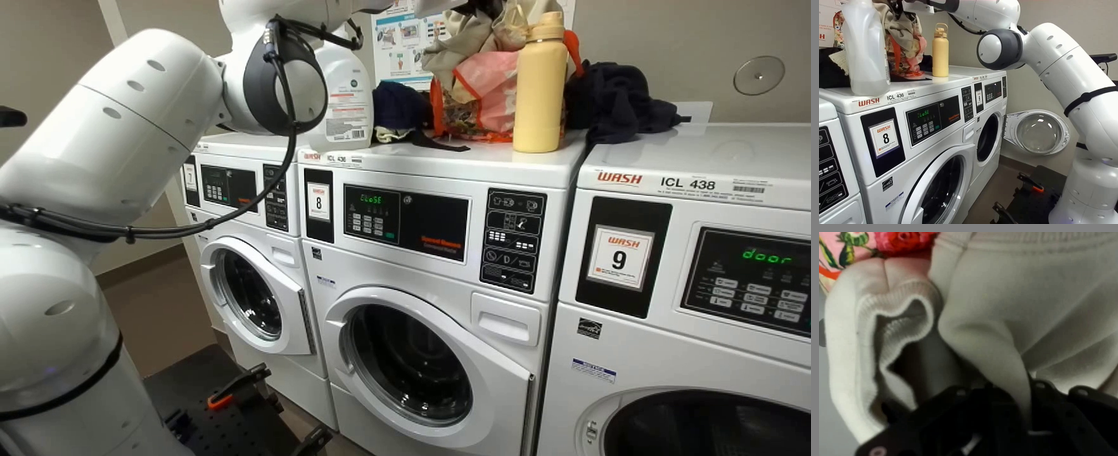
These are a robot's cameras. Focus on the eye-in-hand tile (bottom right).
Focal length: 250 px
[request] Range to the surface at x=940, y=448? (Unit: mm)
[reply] 110
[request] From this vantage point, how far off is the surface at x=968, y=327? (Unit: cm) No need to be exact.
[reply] 13
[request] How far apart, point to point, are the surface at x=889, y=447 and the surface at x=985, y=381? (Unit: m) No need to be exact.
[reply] 0.08
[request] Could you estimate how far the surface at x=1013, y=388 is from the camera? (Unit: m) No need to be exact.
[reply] 0.13
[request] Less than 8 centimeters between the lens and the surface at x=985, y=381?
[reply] No.
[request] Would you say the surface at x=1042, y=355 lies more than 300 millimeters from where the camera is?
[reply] No.
